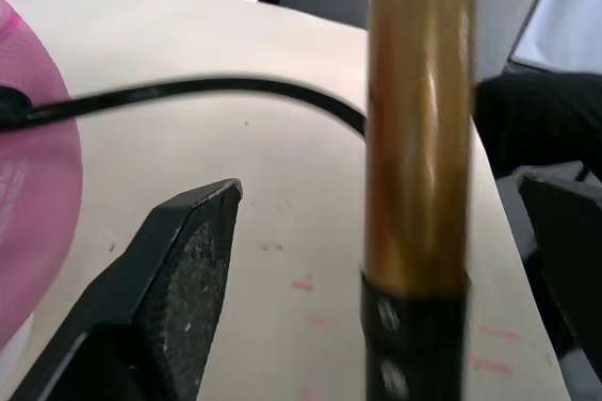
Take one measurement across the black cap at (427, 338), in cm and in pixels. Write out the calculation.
Physical size: about 2.0 cm
Edge pixels: (365, 338), (464, 338)
Apparent size = 464 - 365 = 99 px
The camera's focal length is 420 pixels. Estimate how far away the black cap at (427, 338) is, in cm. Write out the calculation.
Depth = focal length * physical size / apparent size = 420 * 2.0 / 99 = 8.5 cm
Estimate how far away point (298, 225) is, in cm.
23.6
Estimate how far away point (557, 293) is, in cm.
8.6
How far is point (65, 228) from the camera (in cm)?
13.5
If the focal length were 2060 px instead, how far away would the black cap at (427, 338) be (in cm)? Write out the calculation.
Depth = focal length * physical size / apparent size = 2060 * 2.0 / 99 = 41.6 cm
